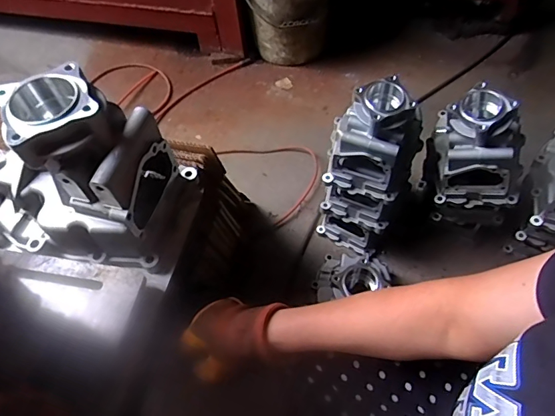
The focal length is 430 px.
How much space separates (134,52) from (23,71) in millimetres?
405

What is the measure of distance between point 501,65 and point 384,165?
0.986 meters

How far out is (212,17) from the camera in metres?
1.436

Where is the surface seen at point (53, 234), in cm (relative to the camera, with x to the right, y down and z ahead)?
(-26.0, 3.1, 50.5)

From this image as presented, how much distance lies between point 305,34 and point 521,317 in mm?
1287

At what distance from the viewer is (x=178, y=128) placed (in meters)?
1.365

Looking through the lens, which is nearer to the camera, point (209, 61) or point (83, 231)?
point (83, 231)

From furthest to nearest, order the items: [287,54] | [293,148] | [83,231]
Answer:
[287,54]
[293,148]
[83,231]

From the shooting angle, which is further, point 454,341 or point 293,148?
point 293,148

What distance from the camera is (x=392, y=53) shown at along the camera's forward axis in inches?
62.13

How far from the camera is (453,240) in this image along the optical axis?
109.9cm

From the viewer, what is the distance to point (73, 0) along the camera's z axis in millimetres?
1499

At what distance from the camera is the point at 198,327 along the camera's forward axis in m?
0.521

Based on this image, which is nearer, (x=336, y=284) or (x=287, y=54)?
(x=336, y=284)

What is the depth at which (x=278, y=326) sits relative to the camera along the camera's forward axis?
19.27 inches

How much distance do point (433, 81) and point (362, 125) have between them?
0.919m

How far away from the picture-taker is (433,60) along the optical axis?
60.77 inches

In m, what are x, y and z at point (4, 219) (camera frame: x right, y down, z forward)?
(-0.348, 0.014, 0.553)

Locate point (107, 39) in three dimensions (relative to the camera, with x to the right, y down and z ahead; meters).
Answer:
(-0.644, -0.640, 1.644)

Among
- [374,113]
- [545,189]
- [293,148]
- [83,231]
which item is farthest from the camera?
[293,148]

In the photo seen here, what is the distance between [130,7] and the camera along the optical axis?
145.9 cm

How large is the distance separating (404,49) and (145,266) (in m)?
1.374

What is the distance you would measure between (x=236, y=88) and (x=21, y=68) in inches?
32.00
